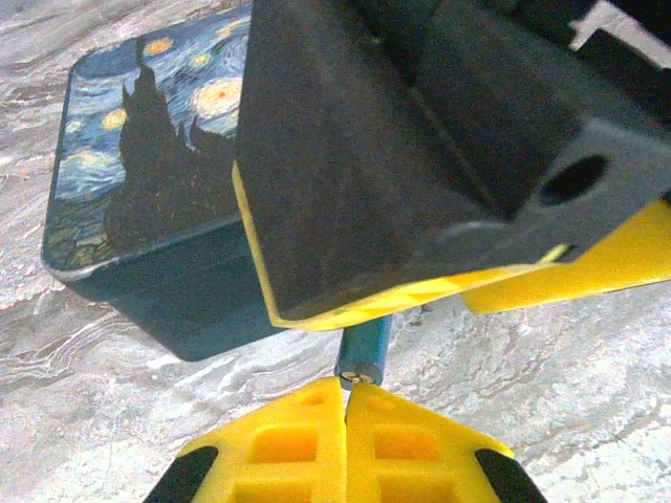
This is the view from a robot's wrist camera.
* **the surface at (x=134, y=244) depth value (inches):** 4
* **the surface at (x=209, y=71)–the surface at (x=565, y=371) distance (inches):** 7
* **camera range to the surface at (x=147, y=306) (inches):** 5
